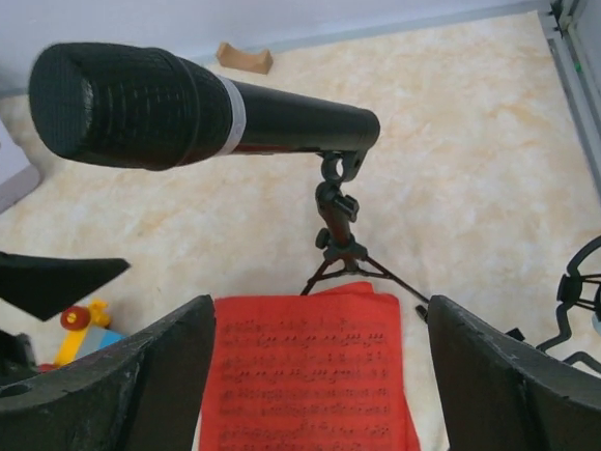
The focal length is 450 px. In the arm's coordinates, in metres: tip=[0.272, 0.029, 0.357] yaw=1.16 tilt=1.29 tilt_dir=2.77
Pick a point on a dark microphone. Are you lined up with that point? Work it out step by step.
Dark microphone: at (133, 110)
Where the gripper would land if it went straight down: (375, 395)
Offset right in the image ~ -0.056 m
Offset up in the image ~ 0.055 m
Image right, in the arm's axes = (cos(yaw), sin(yaw)) = (cos(1.16), sin(1.16)) = (0.399, 0.917)
Image up, in the arm's axes = (-sin(yaw), cos(yaw)) = (-0.917, 0.399)
Move = offset right * image right + offset up * image up = -0.056 * (0.399, 0.917) + 0.055 * (-0.917, 0.399) = (-0.073, -0.029) m
New position = tip + move = (0.272, 0.029) + (-0.073, -0.029) = (0.199, 0.000) m
Distance to move = sqrt((-0.073)**2 + (-0.029)**2) = 0.079 m
Lined up (within 0.02 m)? 0.079 >= 0.02, so no
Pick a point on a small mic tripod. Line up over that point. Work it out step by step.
Small mic tripod: at (337, 205)
Where the gripper would land if it went straight down: (375, 395)
Offset right in the image ~ -0.014 m
Offset up in the image ~ 0.120 m
Image right, in the arm's axes = (cos(yaw), sin(yaw)) = (cos(1.16), sin(1.16)) = (0.399, 0.917)
Image up, in the arm's axes = (-sin(yaw), cos(yaw)) = (-0.917, 0.399)
Move = offset right * image right + offset up * image up = -0.014 * (0.399, 0.917) + 0.120 * (-0.917, 0.399) = (-0.116, 0.035) m
New position = tip + move = (0.272, 0.029) + (-0.116, 0.035) = (0.156, 0.064) m
Distance to move = sqrt((-0.116)**2 + 0.035**2) = 0.121 m
Already lined up (within 0.02 m)? 0.121 >= 0.02, so no
